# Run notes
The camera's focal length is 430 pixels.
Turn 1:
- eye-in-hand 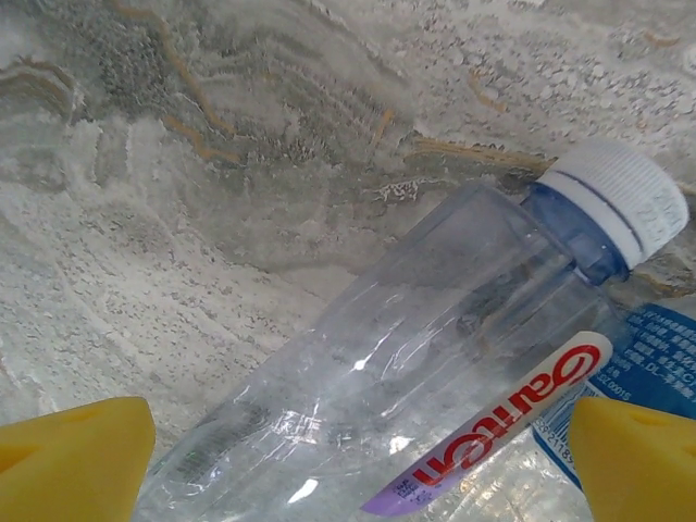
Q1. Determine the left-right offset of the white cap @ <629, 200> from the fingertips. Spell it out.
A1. right six centimetres

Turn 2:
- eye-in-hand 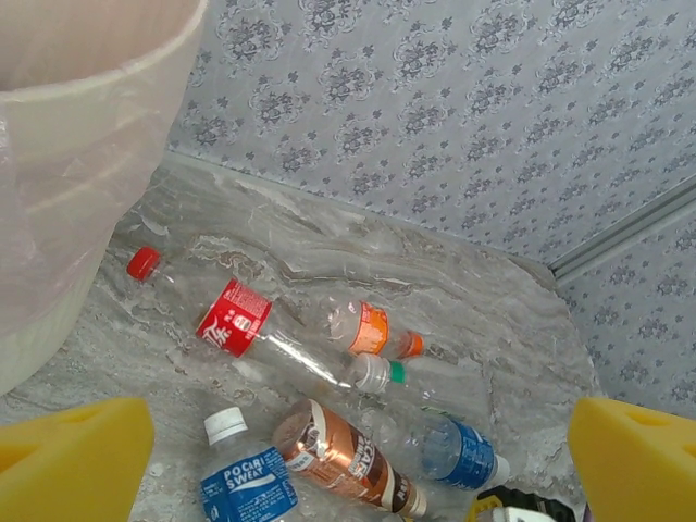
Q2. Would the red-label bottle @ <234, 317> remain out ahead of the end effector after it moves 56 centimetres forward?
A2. no

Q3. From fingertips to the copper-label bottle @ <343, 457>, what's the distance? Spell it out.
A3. thirty centimetres

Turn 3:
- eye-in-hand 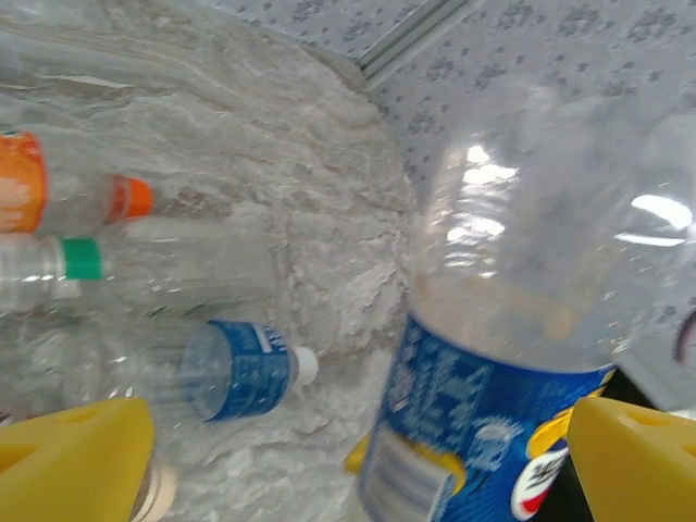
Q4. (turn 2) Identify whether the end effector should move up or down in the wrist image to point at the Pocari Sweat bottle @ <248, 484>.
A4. down

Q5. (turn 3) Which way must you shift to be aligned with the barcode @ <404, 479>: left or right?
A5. right

